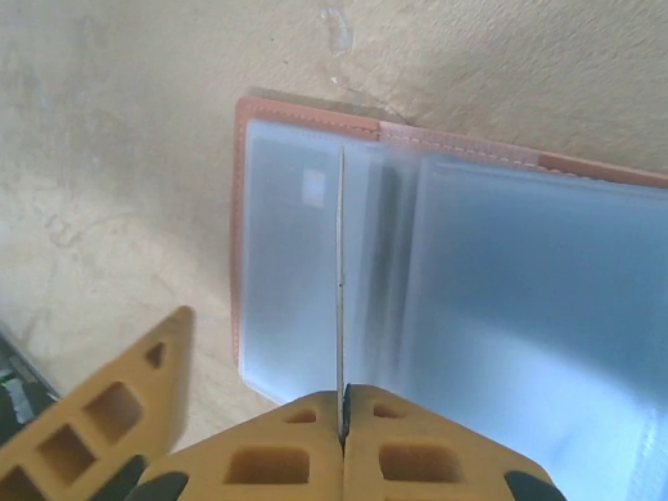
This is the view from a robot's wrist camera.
What depth does the camera see the salmon-pink card holder at (242, 247) at? [centimeters]

17.9 centimeters

Pick the nearer of pixel (613, 8) and pixel (406, 450).

pixel (406, 450)

Depth to pixel (514, 395), please. [centimeters]

11.7 centimeters

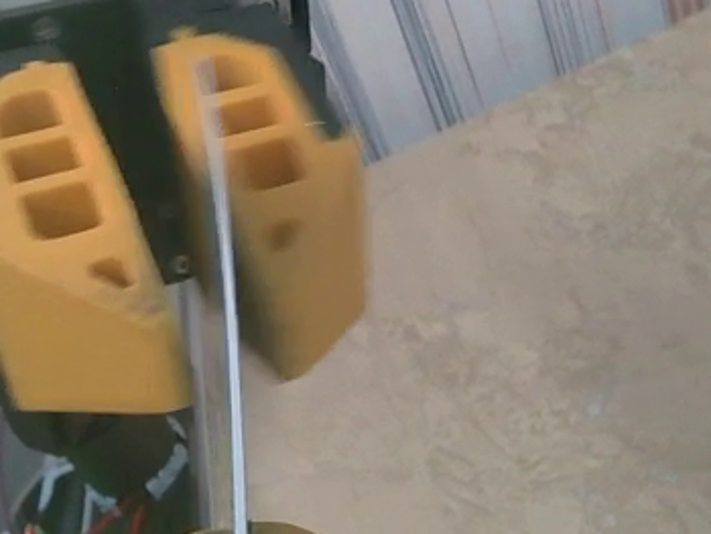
What depth does the camera see pixel (293, 275) at? [centimeters]

11.3 centimeters

Pick the nearer of pixel (240, 59) and pixel (454, 252).

pixel (240, 59)

Depth to pixel (234, 53), please. [centimeters]

14.0 centimeters

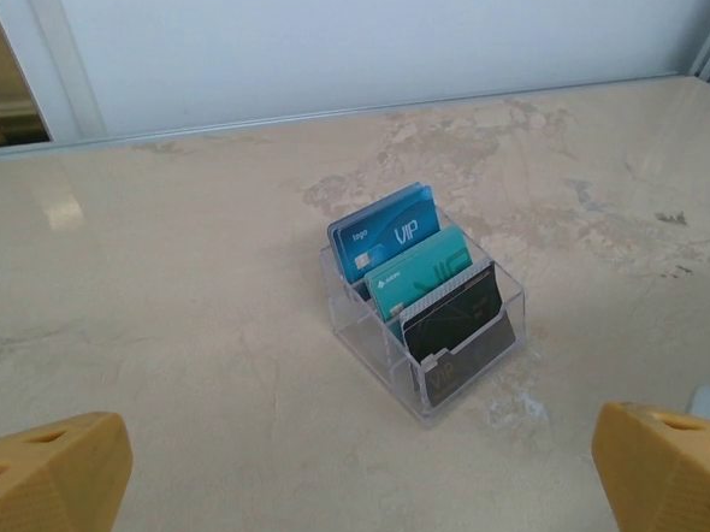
What depth does the camera see pixel (231, 194) at? [centimeters]

45.2 centimeters

Pick the nearer of pixel (5, 21) and pixel (516, 392).

pixel (516, 392)

Depth to pixel (568, 172), please. [centimeters]

50.8 centimeters

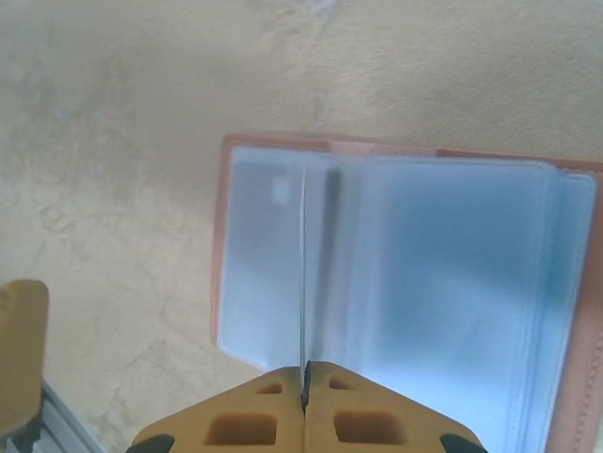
What depth does the camera see pixel (410, 25) at? [centimeters]

14.8 centimeters

Pick the nearer of pixel (404, 221) and pixel (57, 193).

pixel (404, 221)

Depth to pixel (532, 357), please. [centimeters]

12.3 centimeters

